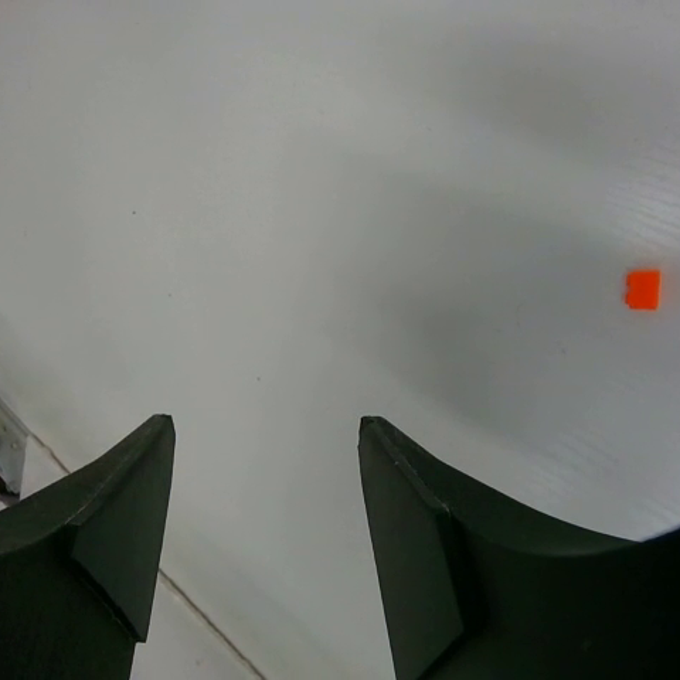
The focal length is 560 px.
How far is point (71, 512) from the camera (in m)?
0.084
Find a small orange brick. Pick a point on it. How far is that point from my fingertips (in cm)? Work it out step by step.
Where the fingertips would meet: pixel (264, 428), depth: about 14.9 cm
Small orange brick: pixel (643, 282), depth: about 22.9 cm
Forward = object depth - fingertip depth = 22.9 - 14.9 = 8.0 cm
Right of the fingertips: about 15.6 cm
Down from the fingertips: about -4.8 cm
Total distance = sqrt(forward^2 + right^2 + down^2) = sqrt(8.0^2 + 15.6^2 + (-4.8)^2) = 18.2 cm
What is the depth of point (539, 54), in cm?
23.9
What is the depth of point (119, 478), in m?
0.099
